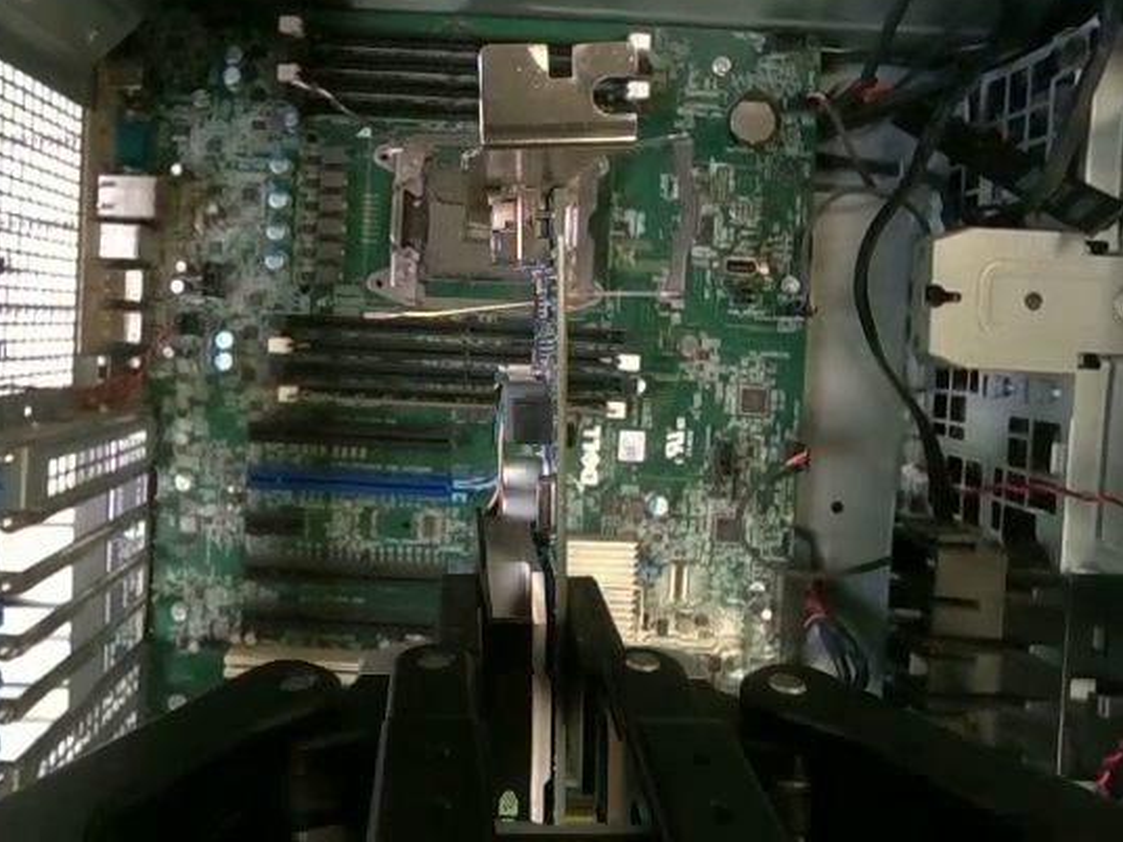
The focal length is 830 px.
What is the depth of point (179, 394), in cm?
36.4
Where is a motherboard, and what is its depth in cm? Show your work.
Position in the image: (336, 319)
Opposite edges: (146, 364), (803, 335)
Size in pixels = sqrt((803 - 146)^2 + (364 - 335)^2) = 658 px
Physical size: about 28.7 cm
Distance = focal length * physical size / size in pixels = 830 * 28.7 / 658 = 36.2 cm
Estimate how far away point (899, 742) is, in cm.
8.7
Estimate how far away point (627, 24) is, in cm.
35.5
